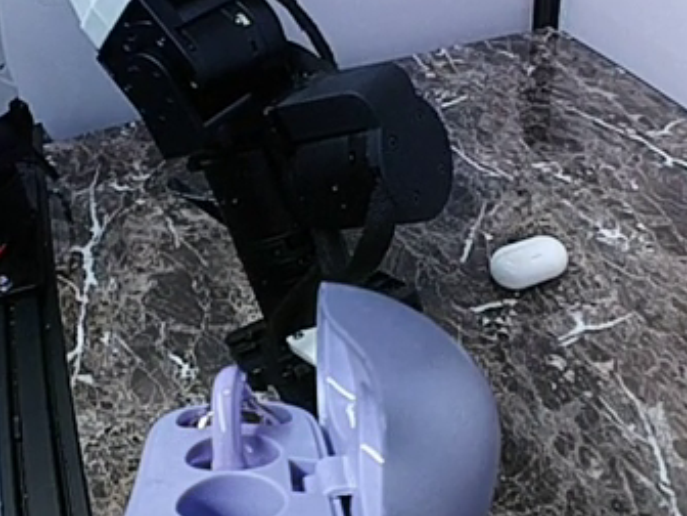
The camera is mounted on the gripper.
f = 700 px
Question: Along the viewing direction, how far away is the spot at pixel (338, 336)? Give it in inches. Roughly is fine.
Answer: Its depth is about 4 in.

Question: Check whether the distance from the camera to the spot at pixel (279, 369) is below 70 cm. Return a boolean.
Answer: True

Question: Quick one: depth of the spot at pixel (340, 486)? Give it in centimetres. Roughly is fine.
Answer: I'd say 8 cm.

